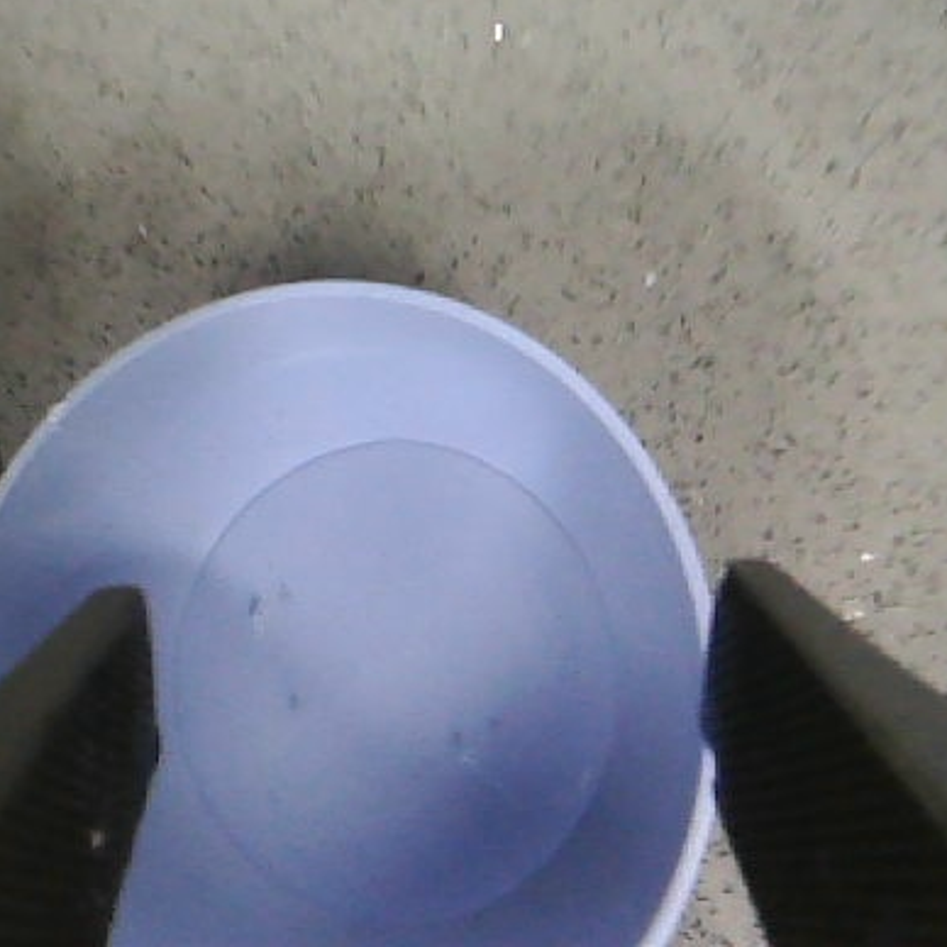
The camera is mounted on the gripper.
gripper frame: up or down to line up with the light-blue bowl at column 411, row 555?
down
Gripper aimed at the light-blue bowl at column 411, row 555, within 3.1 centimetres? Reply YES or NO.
NO
